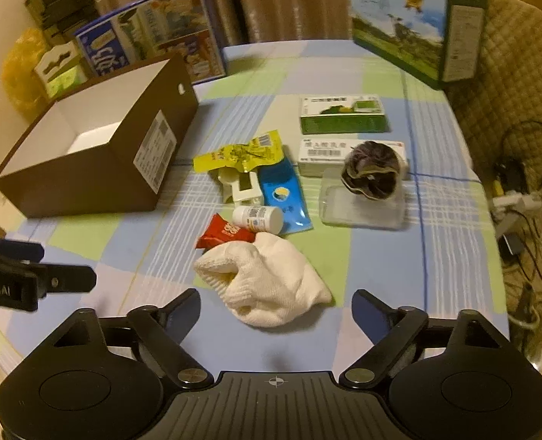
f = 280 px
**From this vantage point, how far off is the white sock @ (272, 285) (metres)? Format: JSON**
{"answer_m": 0.208}

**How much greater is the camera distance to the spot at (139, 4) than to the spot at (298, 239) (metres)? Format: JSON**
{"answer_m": 0.088}

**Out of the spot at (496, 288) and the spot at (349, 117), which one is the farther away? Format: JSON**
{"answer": "spot at (349, 117)"}

